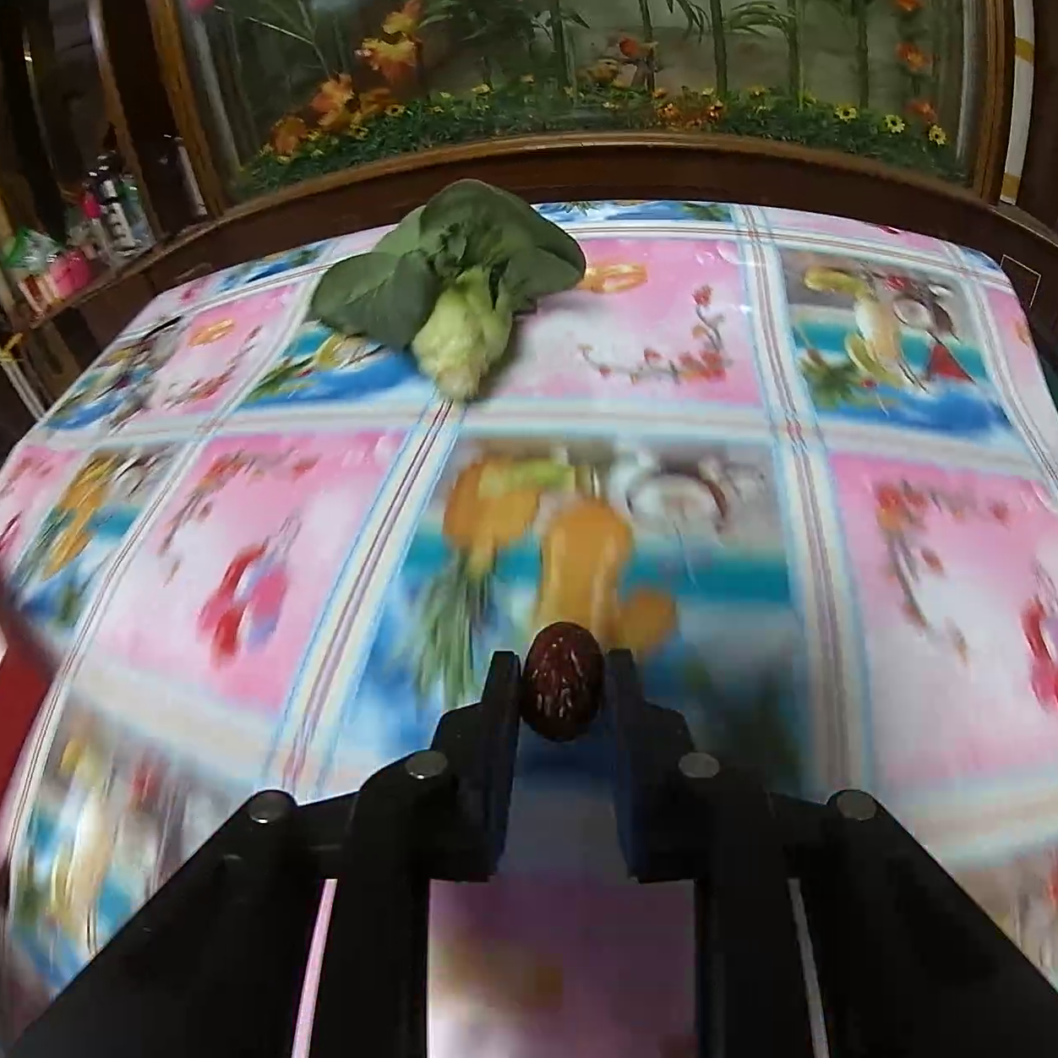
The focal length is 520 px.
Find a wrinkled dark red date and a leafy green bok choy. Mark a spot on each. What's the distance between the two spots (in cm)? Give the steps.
Wrinkled dark red date: pixel (564, 695), depth ~ 10.7 cm
Leafy green bok choy: pixel (454, 276), depth ~ 19.2 cm
Difference in the image plane ~ 14.7 cm
Depth difference = 19.2 - 10.7 = 8.5 cm
Distance = sqrt(difference in the image plane**2 + depth difference**2) = sqrt(14.7**2 + 8.5**2) = 17.0 cm
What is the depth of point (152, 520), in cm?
18.8
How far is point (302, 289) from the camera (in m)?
0.292
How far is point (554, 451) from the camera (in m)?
0.184
